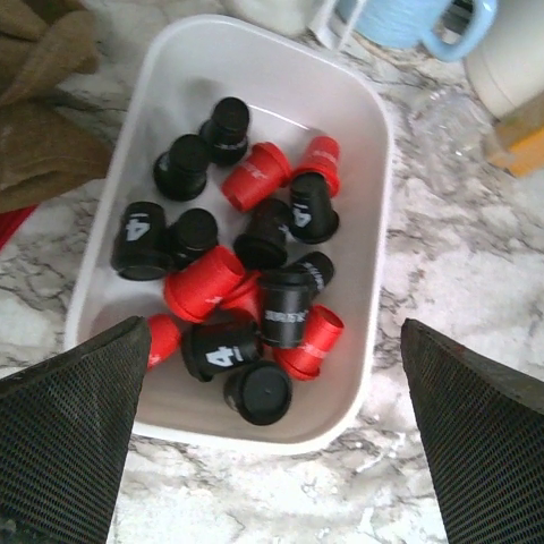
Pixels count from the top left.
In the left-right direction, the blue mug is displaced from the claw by 10.2 centimeters right.
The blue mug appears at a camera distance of 35.7 centimeters.
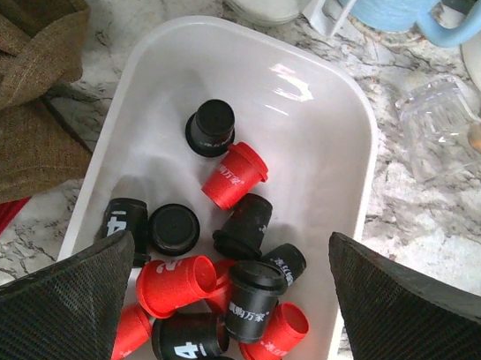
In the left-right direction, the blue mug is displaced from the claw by 12.8 centimeters right.
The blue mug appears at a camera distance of 27.4 centimeters.
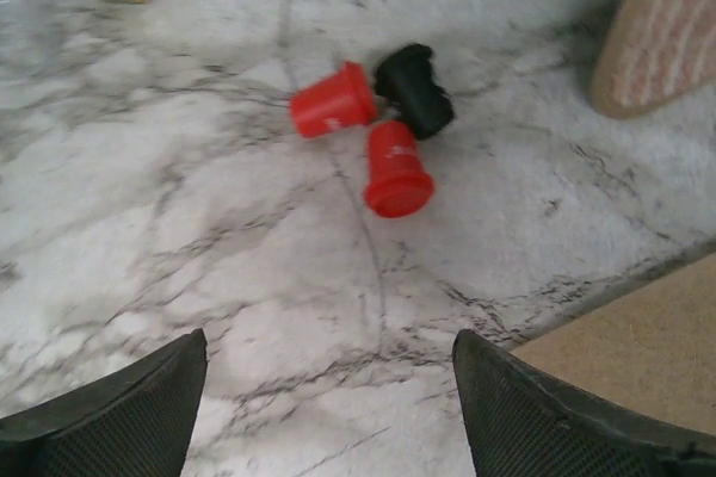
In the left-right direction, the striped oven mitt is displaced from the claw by 15.7 centimeters right.
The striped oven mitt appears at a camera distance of 21.8 centimeters.
